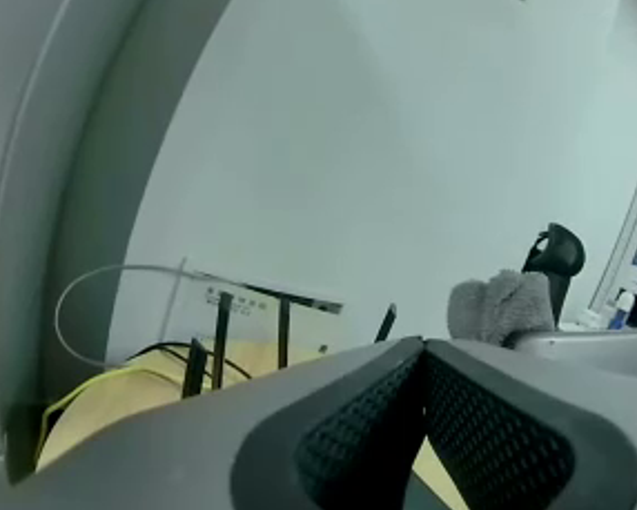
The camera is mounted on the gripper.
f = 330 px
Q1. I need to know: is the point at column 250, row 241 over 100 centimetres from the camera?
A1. Nope.

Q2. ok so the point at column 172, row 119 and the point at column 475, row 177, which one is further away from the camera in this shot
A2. The point at column 475, row 177.

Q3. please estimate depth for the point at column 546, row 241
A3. 96.6 centimetres.

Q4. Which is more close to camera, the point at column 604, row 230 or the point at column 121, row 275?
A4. The point at column 121, row 275.

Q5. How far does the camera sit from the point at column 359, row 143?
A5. 58.8 centimetres.

